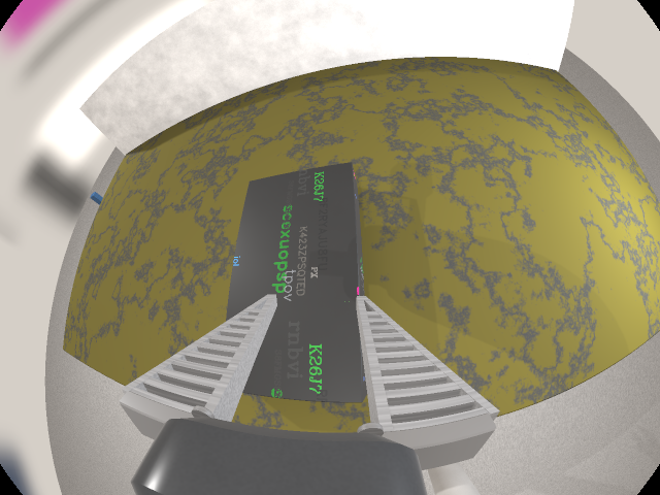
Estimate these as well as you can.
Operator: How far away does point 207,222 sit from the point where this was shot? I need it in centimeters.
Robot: Approx. 36.5 centimeters.
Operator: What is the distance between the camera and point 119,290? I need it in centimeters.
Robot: Approx. 36.2 centimeters.
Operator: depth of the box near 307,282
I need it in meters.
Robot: Approx. 0.228 meters.
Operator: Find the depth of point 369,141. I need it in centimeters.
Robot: Approx. 35.7 centimeters.
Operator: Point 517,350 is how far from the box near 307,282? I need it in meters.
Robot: Approx. 0.235 meters.
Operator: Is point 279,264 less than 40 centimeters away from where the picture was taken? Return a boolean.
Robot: True
